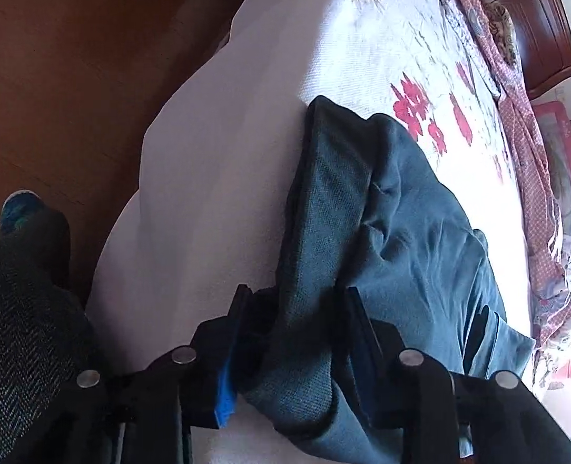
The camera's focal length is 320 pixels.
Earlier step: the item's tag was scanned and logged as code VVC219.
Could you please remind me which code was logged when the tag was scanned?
The code logged from the tag was VVC219.

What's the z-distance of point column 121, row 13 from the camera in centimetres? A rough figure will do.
Close to 59 cm.

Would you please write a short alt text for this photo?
Black gripper fingers reach toward a crumpled dark garment on a white fabric surface.

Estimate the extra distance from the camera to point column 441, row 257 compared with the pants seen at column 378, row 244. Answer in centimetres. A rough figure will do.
I'd say 8 cm.

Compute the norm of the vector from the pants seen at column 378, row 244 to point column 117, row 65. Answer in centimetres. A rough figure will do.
72 cm

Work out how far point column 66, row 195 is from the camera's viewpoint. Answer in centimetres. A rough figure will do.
Approximately 51 cm.

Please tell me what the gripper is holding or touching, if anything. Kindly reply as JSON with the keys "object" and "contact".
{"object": "dark cloth", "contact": "appears to be touching or gripping it"}

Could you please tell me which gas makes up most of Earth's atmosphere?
Nitrogen

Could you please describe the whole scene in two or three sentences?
A dark piece of cloth lies bunched and folded on a white fabric-covered surface with some red printed markings. Black gripper fingers reach in from the bottom edge, and a dark fuzzy item is visible at the left. A brown floor-like area shows at the upper left, and patterned fabric runs along the upper right.

